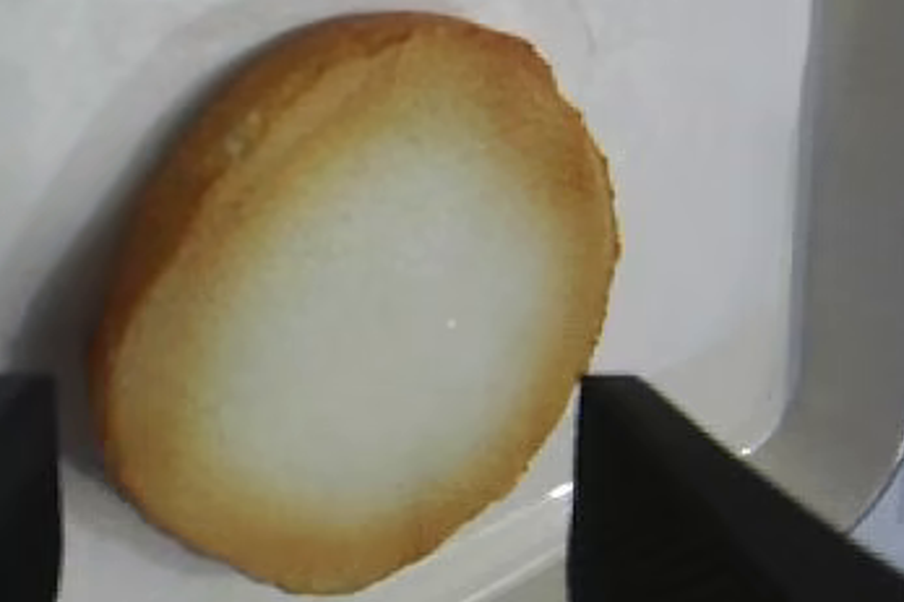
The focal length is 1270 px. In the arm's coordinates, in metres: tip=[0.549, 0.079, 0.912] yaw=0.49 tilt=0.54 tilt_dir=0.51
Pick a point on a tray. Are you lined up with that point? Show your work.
Tray: pixel (881, 100)
Going straight down, the gripper lands at: (33, 198)
Offset right in the image ≈ 0.168 m
Offset up in the image ≈ -0.008 m (measured in the arm's xy plane; from this camera angle, the point appears above the landing spot)
Image right, in the arm's axes = (cos(yaw), sin(yaw)) = (cos(0.49), sin(0.49)) = (0.882, 0.471)
Image up, in the arm's axes = (-sin(yaw), cos(yaw)) = (-0.471, 0.882)
Move = offset right * image right + offset up * image up = 0.168 * (0.882, 0.471) + (-0.008) * (-0.471, 0.882) = (0.152, 0.072) m
New position = tip + move = (0.549, 0.079) + (0.152, 0.072) = (0.701, 0.151) m
Length of the move = sqrt(0.152^2 + 0.072^2) = 0.168 m
Lined up (within 0.02 m)? 0.168 >= 0.02, so no
